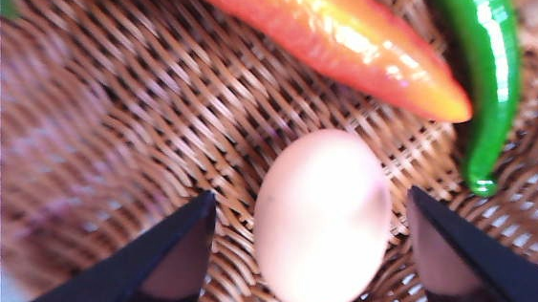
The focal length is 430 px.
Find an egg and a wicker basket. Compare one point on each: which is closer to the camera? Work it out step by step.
Egg: at (323, 200), depth ≈ 13.3 cm
Wicker basket: at (145, 100), depth ≈ 16.5 cm
Comparison: 13.3 < 16.5
Closer: egg
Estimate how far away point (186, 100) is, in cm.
16.9
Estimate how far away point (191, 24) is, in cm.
16.3
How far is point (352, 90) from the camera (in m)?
0.169
